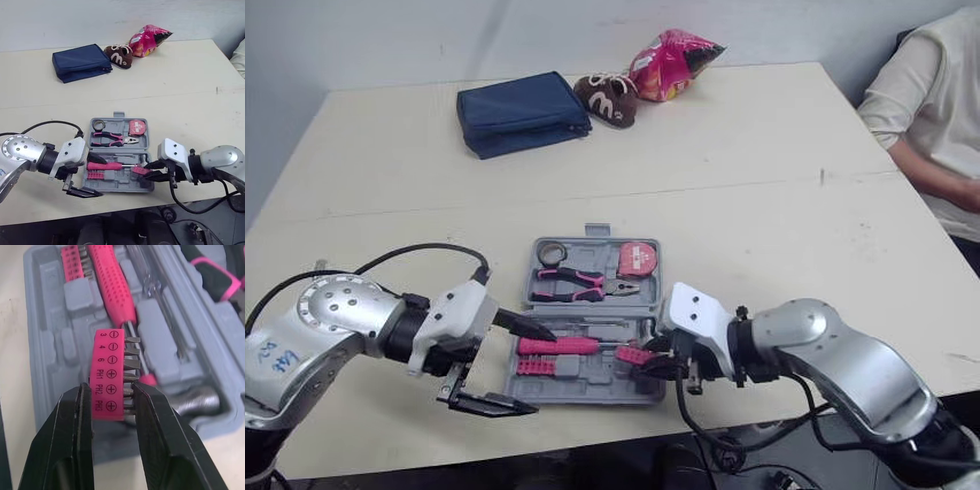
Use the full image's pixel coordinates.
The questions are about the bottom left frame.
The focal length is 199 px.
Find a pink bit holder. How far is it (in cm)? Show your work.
Pixel: (110, 367)
Opposite edges: (90, 374), (123, 375)
Apparent size = √((123 - 90)² + (375 - 374)²) = 33 px
Real size ≈ 1.7 cm
Depth = focal length × real size / apparent size = 199 × 1.7 / 33 = 10.3 cm
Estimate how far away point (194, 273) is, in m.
0.15
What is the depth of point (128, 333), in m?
0.14
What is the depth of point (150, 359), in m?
0.13
